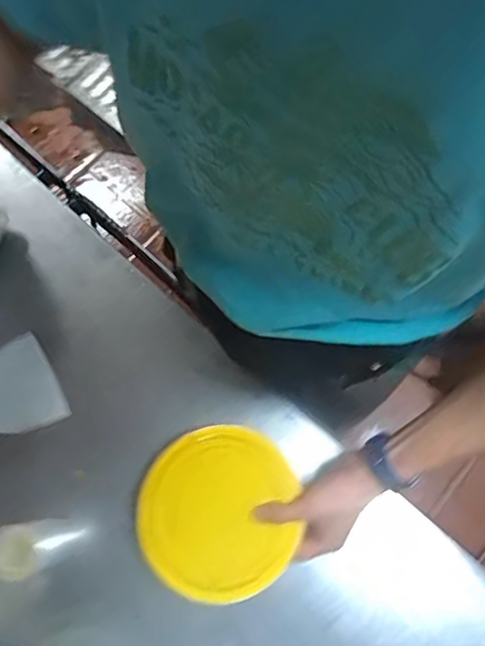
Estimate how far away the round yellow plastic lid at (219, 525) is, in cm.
57.6
